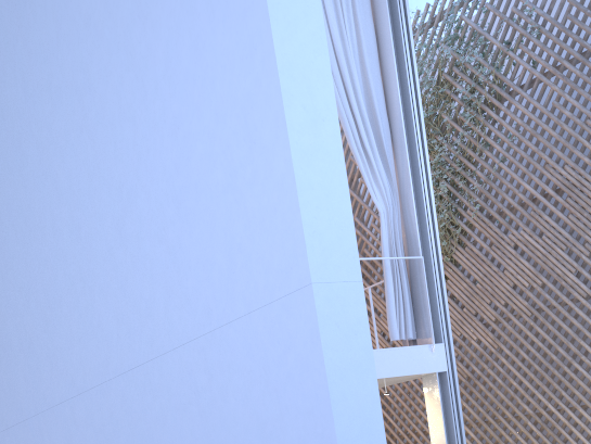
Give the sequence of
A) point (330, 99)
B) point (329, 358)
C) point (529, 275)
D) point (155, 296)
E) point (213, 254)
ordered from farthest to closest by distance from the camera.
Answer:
point (529, 275) > point (155, 296) > point (213, 254) > point (330, 99) > point (329, 358)

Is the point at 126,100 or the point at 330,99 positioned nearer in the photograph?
the point at 330,99

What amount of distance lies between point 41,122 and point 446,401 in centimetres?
259

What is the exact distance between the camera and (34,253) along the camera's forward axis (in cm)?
557

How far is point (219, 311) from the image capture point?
11.7ft

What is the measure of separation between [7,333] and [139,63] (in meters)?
2.95

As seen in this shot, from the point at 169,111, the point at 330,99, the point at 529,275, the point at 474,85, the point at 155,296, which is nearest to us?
the point at 330,99

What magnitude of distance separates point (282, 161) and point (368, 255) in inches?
225

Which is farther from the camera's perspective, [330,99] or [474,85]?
[474,85]

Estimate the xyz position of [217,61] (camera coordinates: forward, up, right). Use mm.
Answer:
(3463, 472, -245)

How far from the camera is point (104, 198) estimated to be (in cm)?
451

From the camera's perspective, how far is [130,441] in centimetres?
452

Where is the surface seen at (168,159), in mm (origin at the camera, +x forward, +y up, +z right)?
(3864, 205, -474)

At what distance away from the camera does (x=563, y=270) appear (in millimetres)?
6970

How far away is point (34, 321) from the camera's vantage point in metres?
5.76

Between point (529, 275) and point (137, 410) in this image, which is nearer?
point (137, 410)

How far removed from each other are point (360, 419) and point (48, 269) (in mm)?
2914

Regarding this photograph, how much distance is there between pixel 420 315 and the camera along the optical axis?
222 inches

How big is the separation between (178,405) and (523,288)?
4.01 metres

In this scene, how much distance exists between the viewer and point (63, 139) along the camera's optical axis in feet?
16.1

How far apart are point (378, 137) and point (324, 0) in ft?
2.37

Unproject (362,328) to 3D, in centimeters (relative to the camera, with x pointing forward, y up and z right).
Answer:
(303, -31, 21)

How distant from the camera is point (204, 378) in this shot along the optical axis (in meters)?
3.72
